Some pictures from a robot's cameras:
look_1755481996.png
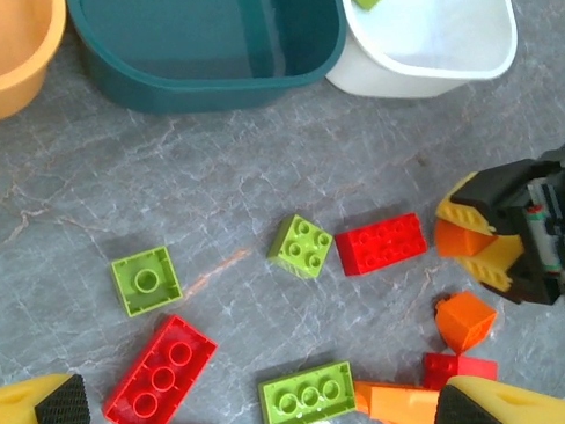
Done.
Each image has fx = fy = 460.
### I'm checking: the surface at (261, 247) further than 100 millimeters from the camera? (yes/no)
Yes.

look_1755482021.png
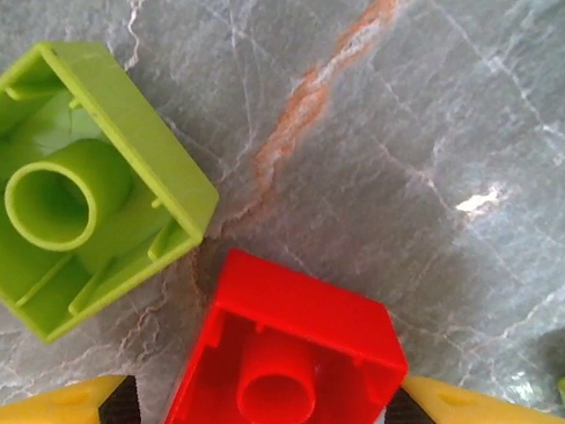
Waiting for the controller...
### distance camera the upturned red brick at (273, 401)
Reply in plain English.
I'd estimate 76 millimeters.

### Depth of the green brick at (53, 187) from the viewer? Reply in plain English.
Its depth is about 71 millimeters.

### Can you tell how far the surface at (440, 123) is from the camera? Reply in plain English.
The camera is 80 millimeters from the surface at (440, 123).

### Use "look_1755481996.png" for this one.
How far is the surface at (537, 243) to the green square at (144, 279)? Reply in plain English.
It's about 225 millimeters.

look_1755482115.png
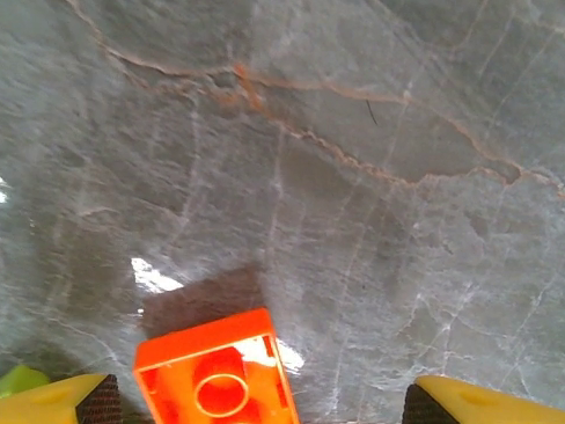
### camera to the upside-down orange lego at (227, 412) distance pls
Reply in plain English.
Maybe 104 millimeters.

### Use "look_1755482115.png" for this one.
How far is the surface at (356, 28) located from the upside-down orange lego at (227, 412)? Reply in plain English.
The distance is about 89 millimeters.

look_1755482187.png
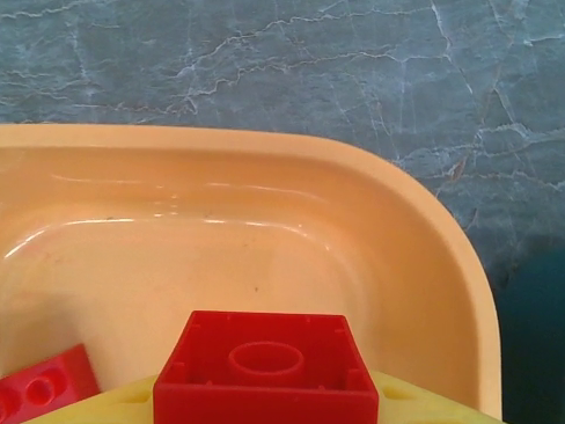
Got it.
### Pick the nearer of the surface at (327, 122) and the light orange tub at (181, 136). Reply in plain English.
The light orange tub at (181, 136) is closer.

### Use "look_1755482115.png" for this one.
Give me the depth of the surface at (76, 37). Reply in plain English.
Its depth is about 83 millimeters.

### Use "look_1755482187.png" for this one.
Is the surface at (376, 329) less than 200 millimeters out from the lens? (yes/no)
Yes.

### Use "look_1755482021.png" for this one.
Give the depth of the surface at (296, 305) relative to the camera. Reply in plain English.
It's roughly 75 millimeters from the lens.

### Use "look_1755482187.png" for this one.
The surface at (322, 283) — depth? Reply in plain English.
Roughly 164 millimeters.

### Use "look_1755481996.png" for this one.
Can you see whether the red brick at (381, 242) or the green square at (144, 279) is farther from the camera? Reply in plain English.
the red brick

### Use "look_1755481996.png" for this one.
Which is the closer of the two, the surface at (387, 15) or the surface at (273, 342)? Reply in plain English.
Should be the surface at (273, 342).

